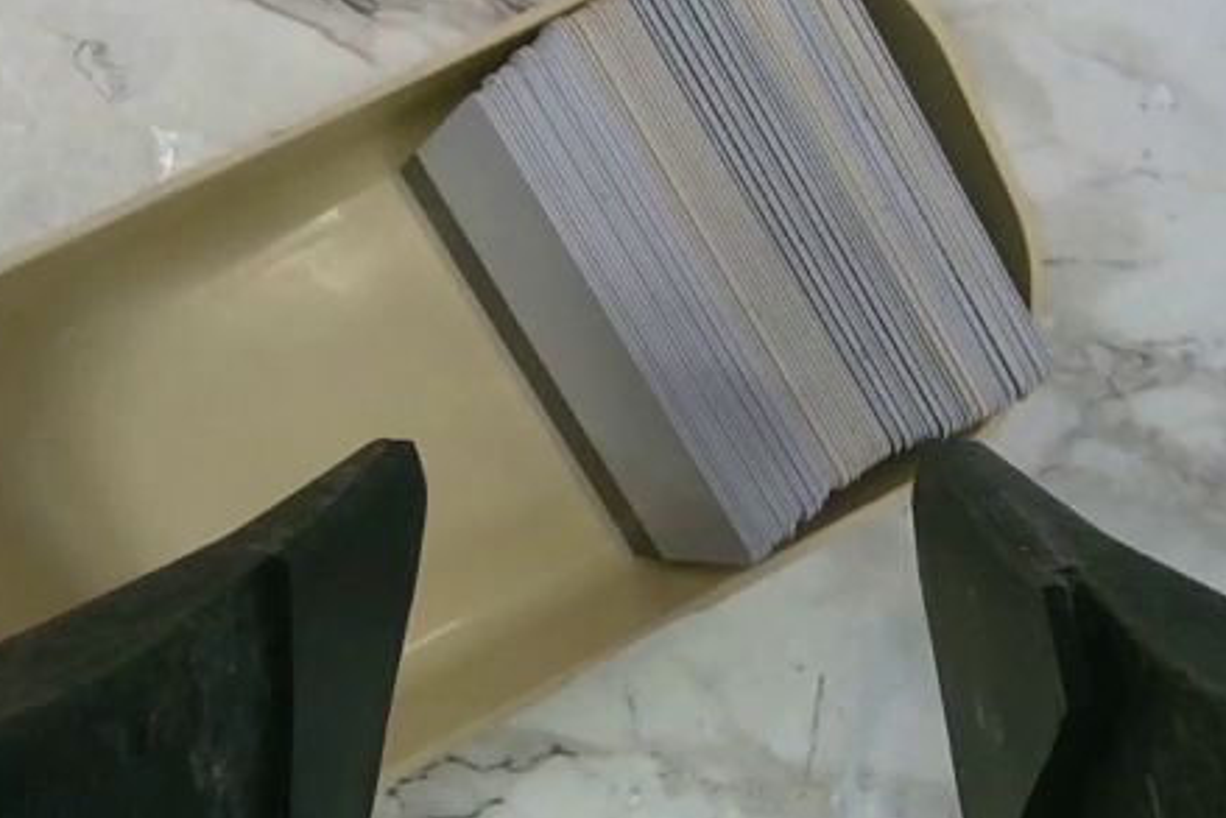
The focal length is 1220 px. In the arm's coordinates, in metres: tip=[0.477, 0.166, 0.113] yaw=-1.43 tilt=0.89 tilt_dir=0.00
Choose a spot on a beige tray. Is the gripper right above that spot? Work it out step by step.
Beige tray: pixel (244, 330)
Spot straight below the gripper: (629, 425)
Gap right in the image ≈ -0.068 m
Gap up in the image ≈ 0.016 m
Image right, in the arm's axes = (cos(yaw), sin(yaw)) = (cos(-1.43), sin(-1.43)) = (0.140, -0.990)
Image up, in the arm's axes = (-sin(yaw), cos(yaw)) = (0.990, 0.140)
Move = gap right × image right + gap up × image up = -0.068 × (0.140, -0.990) + 0.016 × (0.990, 0.140) = (0.006, 0.070) m
New position = tip + move = (0.477, 0.166) + (0.006, 0.070) = (0.483, 0.236) m
Distance to move = √(0.006² + 0.070²) = 0.070 m
Lined up (within 0.02 m)? 0.070 ≥ 0.02, so no
